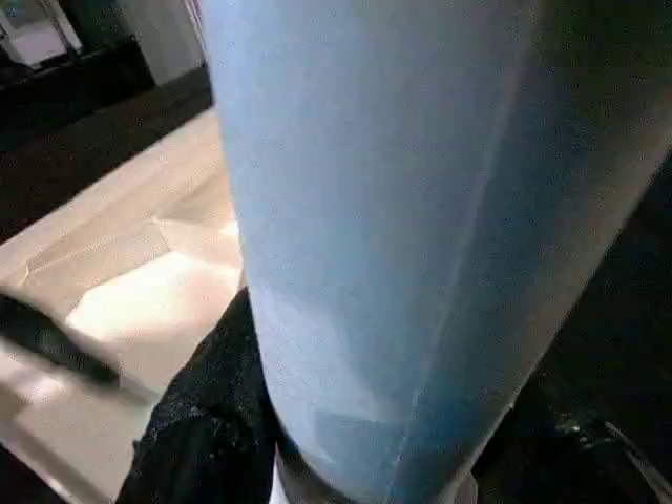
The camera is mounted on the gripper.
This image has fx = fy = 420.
I need to know if point 537,464 is closer than 5 cm to the camera.
no
